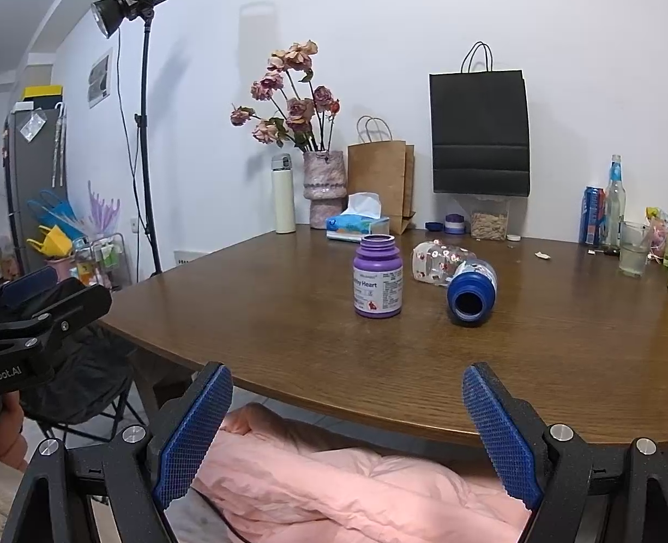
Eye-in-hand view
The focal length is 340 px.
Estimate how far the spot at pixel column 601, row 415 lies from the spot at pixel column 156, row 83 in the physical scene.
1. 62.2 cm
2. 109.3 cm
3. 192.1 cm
3
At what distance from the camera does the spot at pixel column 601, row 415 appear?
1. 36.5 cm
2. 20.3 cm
2
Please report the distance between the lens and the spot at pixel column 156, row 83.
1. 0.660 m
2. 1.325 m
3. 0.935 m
2
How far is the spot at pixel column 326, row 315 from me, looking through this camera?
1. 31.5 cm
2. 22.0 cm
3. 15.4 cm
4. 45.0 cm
4
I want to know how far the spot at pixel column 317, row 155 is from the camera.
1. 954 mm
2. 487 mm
1
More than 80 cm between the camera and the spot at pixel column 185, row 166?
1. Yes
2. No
1
